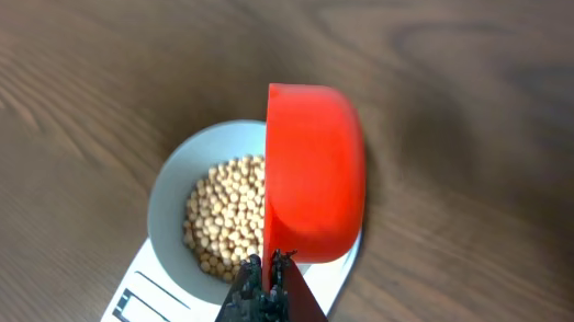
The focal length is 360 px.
- If you stood in front of the camera looking at it, would the white scale @ (157, 320) be on your left?
- no
- Compared with panning left, does panning the camera right carry more or less chance of the white scale @ (157, 320) blocking the middle of the view?
- less
